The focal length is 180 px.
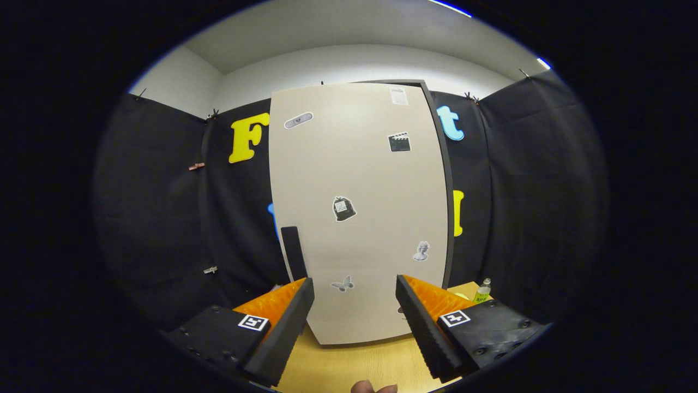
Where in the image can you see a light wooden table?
[349,365]

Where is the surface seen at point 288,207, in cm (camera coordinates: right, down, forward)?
(-12.6, 0.8, 33.0)

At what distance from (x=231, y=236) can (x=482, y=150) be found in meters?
1.667

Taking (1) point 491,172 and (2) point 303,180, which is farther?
(1) point 491,172

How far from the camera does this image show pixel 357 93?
32.4cm

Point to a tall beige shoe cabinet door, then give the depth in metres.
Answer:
(360, 213), 0.342 metres

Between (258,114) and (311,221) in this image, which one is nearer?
(311,221)

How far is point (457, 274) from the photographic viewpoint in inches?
42.01

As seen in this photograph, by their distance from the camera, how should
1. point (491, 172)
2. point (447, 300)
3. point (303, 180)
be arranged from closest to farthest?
point (447, 300) → point (303, 180) → point (491, 172)

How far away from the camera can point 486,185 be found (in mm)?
986

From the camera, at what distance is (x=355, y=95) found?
32.4 cm

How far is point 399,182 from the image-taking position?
1.132 ft

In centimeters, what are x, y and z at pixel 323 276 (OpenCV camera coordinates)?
(-6.4, 17.6, 34.6)

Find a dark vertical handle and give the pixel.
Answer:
(293, 252)

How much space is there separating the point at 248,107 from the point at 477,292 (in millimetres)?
1591

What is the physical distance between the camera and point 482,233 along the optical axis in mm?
1027

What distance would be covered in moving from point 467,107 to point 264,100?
1367 millimetres

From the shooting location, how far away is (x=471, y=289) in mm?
757

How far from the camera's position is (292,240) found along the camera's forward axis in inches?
12.88

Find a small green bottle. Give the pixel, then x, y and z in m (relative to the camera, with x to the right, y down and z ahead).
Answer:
[482,291], at (0.551, 0.432, 0.523)

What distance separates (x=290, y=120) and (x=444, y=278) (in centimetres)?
55.2
